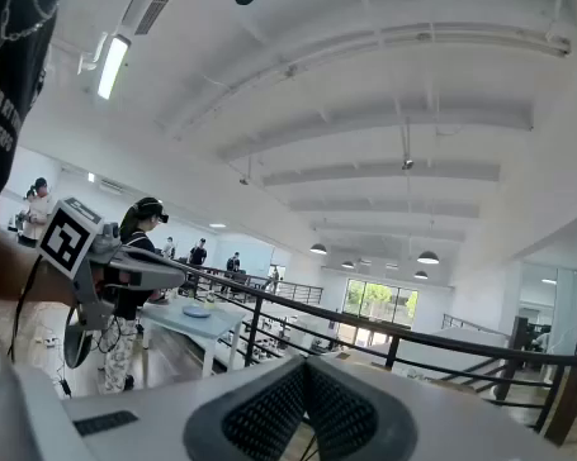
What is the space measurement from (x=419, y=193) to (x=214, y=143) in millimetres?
4752

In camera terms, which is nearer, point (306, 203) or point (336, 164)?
point (336, 164)

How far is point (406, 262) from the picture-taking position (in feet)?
18.541

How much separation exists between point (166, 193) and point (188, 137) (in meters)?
1.285

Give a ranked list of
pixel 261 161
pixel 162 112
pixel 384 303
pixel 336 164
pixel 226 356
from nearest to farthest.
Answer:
pixel 226 356 → pixel 162 112 → pixel 336 164 → pixel 261 161 → pixel 384 303

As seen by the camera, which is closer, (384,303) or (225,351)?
(225,351)

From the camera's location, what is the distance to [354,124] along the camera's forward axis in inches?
103.82

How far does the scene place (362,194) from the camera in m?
4.914

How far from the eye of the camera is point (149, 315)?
3.825 ft

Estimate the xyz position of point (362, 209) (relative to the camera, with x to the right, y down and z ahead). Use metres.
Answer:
(2.057, -0.629, 5.205)

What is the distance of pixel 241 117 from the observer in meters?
3.191

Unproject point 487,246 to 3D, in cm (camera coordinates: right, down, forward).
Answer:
(421.5, 17.2, 285.6)

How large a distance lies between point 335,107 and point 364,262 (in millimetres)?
4796

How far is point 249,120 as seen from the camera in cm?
326.6

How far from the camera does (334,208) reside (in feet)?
18.554

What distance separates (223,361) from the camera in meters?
1.865

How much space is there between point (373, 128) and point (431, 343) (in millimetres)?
2797

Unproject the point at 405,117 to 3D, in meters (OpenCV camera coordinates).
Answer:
(1.530, -1.617, 2.213)

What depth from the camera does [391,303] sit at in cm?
559.2

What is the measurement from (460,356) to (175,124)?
6.038m

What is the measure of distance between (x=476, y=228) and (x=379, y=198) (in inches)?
104.99

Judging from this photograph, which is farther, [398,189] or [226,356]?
[398,189]

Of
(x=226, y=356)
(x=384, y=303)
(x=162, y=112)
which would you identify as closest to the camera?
(x=226, y=356)
